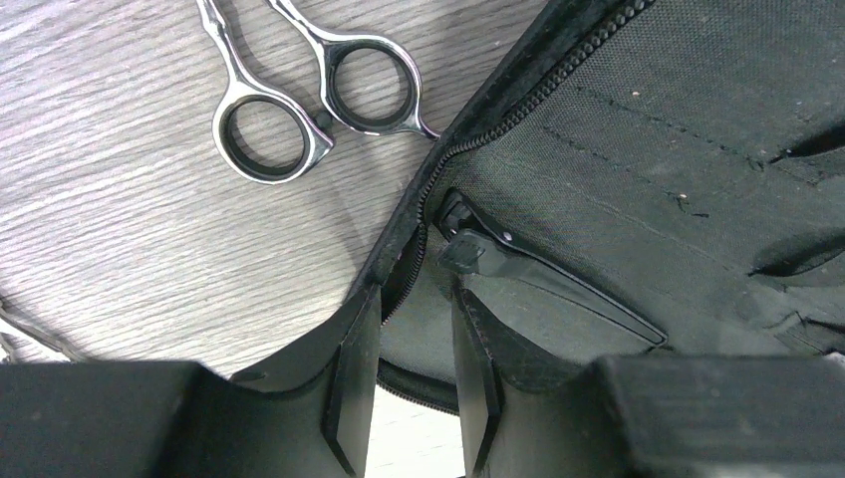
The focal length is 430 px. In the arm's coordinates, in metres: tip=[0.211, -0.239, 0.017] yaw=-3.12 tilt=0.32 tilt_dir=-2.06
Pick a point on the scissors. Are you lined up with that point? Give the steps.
Scissors: pixel (333, 45)
Going straight down, the gripper lands at: (412, 289)
Error right in the image ≈ -0.018 m
Error up in the image ≈ 0.079 m
Image right, in the arm's axes = (cos(yaw), sin(yaw)) = (cos(-3.12), sin(-3.12)) = (-1.000, -0.022)
Image up, in the arm's axes = (-sin(yaw), cos(yaw)) = (0.022, -1.000)
Move = error right × image right + error up × image up = -0.018 × (-1.000, -0.022) + 0.079 × (0.022, -1.000) = (0.020, -0.079) m
Target = tip + move = (0.211, -0.239) + (0.020, -0.079) = (0.231, -0.318) m
Length of the move = √(0.020² + (-0.079)²) = 0.081 m
Lined up (within 0.02 m)? 0.081 ≥ 0.02, so no
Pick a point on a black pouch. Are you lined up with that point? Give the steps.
Black pouch: pixel (623, 201)
Going straight down, the gripper lands at: (412, 289)
Error right in the image ≈ 0.067 m
Error up in the image ≈ 0.034 m
Image right, in the arm's axes = (cos(yaw), sin(yaw)) = (cos(-3.12), sin(-3.12)) = (-1.000, -0.022)
Image up, in the arm's axes = (-sin(yaw), cos(yaw)) = (0.022, -1.000)
Move = error right × image right + error up × image up = 0.067 × (-1.000, -0.022) + 0.034 × (0.022, -1.000) = (-0.066, -0.035) m
Target = tip + move = (0.211, -0.239) + (-0.066, -0.035) = (0.145, -0.274) m
Length of the move = √((-0.066)² + (-0.035)²) = 0.075 m
Lined up (within 0.02 m)? 0.075 ≥ 0.02, so no
